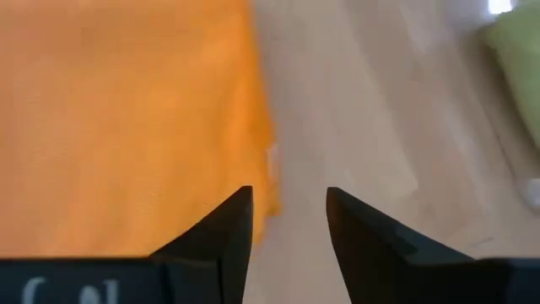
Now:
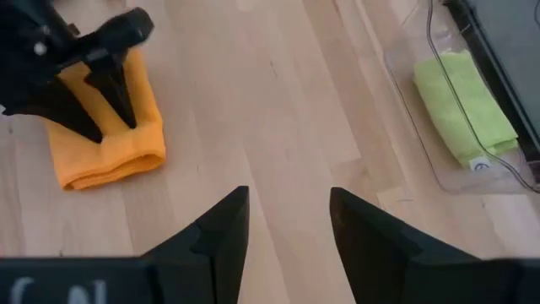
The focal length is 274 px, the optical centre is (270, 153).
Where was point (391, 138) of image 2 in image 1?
[460, 143]
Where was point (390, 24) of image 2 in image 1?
out of view
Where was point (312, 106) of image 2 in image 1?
[339, 106]
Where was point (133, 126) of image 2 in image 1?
moved
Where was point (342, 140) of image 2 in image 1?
[391, 161]
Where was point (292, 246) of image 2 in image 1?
out of view
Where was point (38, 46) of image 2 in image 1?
moved
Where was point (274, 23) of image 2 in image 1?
out of view
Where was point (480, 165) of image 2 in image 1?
out of view
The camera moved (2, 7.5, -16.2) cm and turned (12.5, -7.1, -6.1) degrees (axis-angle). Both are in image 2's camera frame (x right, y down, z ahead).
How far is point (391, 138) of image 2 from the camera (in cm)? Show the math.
Match in image 1: (460, 143)
Lens distortion: small
Without the rotation = (460, 143) rotated by (-12.5, 7.1, 6.1) degrees = (518, 231)
Shift in x = 518 - 391 = 127 px
Pixels from centre = 518 - 270 = 248 px
Depth = (focal length × move right - pixels from centre × move ahead) / shift = (274 × 2 - 248 × (-16.2)) / 127 = (548 - (-4017.6)) / 127 = 4565.6 / 127 = 35.9 cm
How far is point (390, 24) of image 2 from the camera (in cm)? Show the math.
Match in image 1: out of view, so can't triangulate
Depth by eye ≈ 40.7 cm
